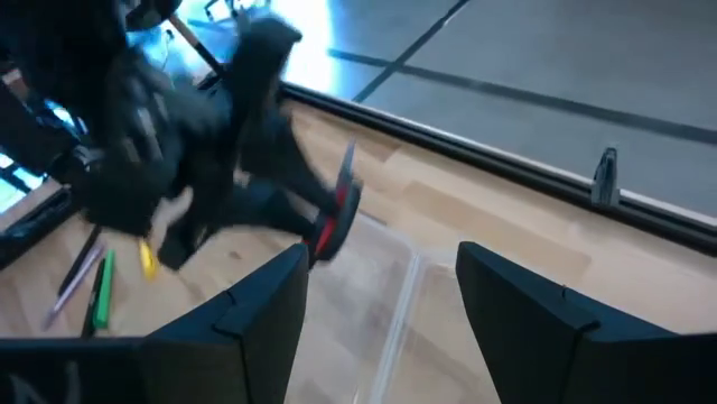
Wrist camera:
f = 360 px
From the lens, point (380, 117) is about 22.8 in away.
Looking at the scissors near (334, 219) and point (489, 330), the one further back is the scissors near (334, 219).
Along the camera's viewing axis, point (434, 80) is 86.4 in out.
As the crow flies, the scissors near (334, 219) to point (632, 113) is 75.8 in.
